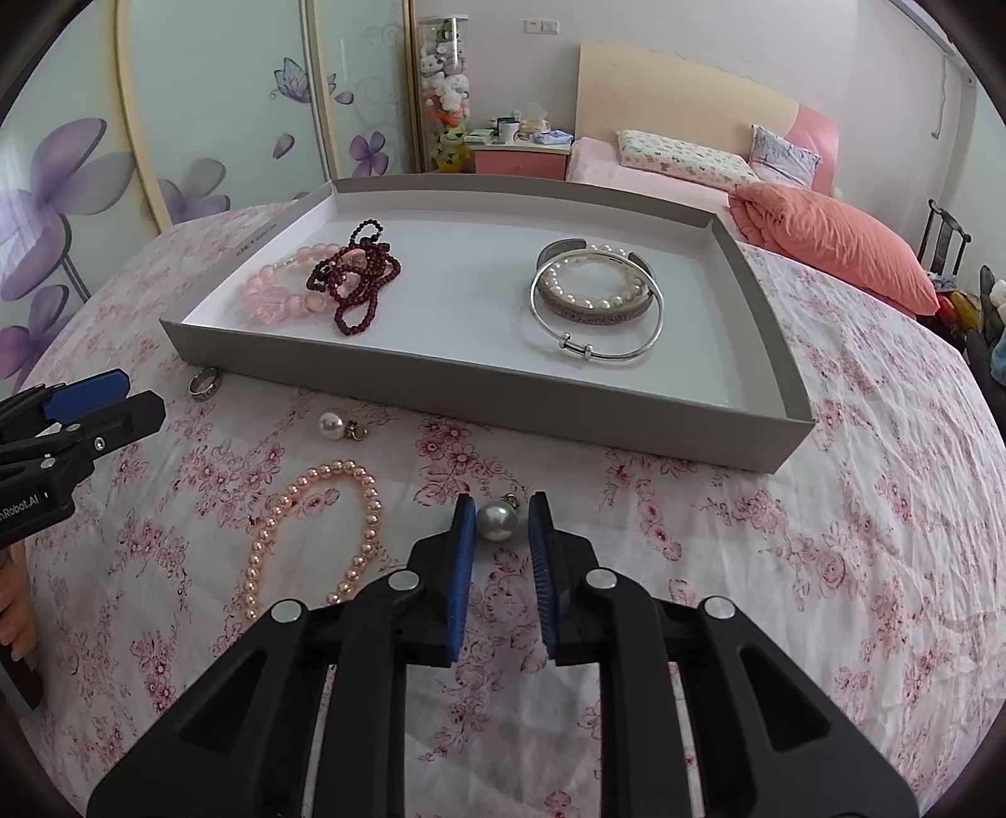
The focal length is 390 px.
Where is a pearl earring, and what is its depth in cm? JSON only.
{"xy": [497, 518], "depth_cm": 11.9}
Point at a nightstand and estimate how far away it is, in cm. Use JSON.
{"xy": [522, 157], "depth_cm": 155.3}
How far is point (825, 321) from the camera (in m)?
0.212
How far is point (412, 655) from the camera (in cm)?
6.3
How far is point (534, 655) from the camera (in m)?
0.100
